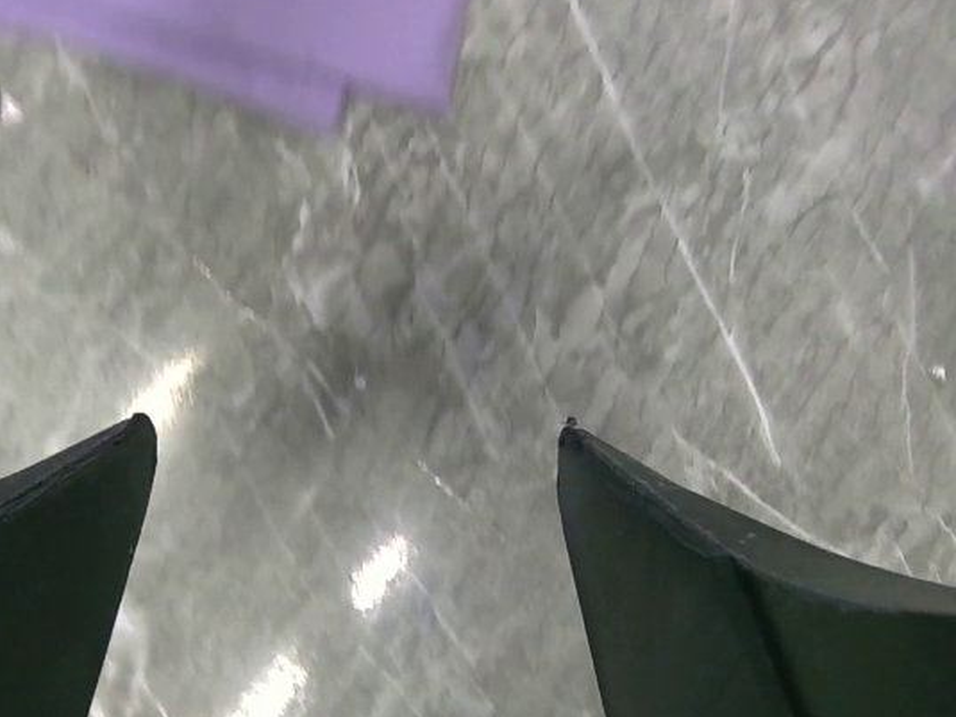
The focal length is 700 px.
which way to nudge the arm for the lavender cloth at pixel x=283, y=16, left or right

Left

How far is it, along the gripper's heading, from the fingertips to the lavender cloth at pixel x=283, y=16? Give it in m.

Roughly 0.181 meters

